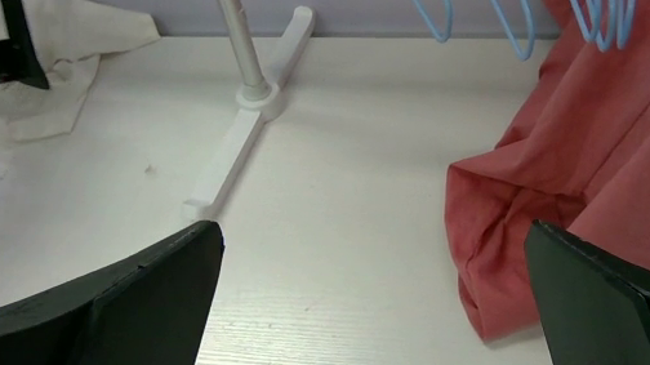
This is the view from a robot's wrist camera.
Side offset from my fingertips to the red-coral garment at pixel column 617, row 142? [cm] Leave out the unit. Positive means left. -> -17.2
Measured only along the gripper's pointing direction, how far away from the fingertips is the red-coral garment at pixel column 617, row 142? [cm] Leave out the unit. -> 16.3
